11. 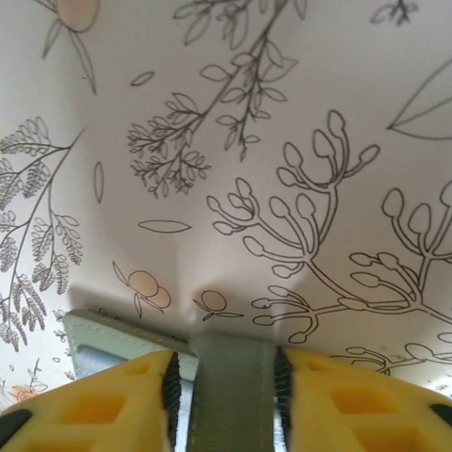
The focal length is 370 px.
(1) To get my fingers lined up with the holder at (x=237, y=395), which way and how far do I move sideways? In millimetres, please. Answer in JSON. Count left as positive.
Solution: {"left_mm": -2}
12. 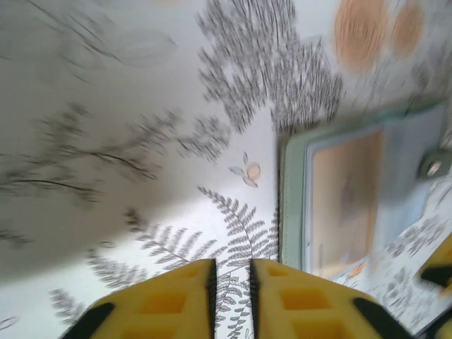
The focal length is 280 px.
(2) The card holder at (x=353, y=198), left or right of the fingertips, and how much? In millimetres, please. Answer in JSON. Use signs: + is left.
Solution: {"left_mm": -70}
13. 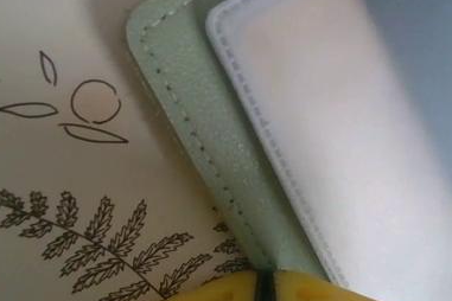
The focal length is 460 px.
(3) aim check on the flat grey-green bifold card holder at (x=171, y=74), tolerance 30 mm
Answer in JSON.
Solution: {"value": false}
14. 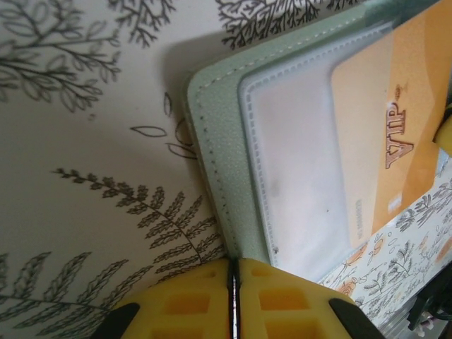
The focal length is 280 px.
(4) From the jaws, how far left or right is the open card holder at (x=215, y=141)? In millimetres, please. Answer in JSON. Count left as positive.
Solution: {"left_mm": 5}
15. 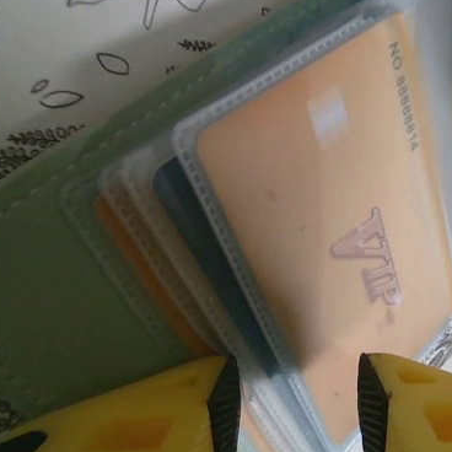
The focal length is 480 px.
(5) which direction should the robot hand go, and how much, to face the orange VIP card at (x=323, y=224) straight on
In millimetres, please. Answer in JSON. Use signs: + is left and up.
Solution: {"left_mm": -5, "up_mm": 26}
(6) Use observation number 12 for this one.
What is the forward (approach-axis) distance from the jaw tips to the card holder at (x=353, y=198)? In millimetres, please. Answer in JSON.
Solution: {"value_mm": 66}
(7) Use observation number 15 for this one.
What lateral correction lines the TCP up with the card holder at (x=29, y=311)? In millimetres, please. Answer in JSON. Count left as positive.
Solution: {"left_mm": 42}
